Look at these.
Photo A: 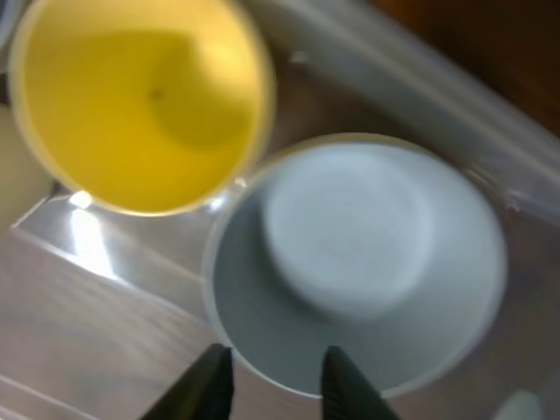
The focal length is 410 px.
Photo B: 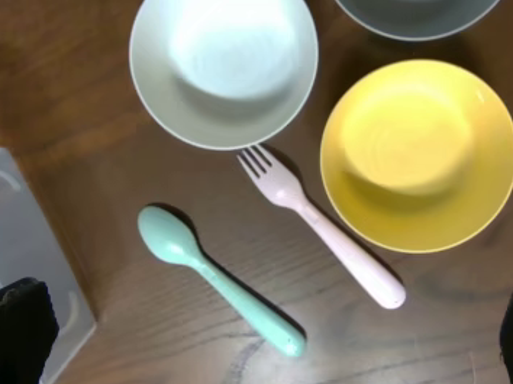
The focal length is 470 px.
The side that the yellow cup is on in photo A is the left.
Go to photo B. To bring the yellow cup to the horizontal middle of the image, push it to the left.
